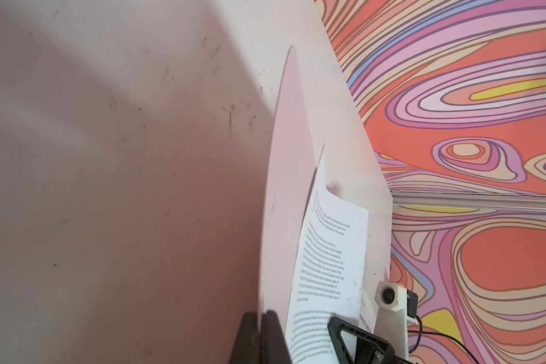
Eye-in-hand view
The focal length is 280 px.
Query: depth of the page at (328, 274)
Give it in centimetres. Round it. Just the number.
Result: 33
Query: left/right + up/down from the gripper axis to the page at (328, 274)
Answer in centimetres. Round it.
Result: 9 to the right, 16 down
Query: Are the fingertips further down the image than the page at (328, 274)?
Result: yes
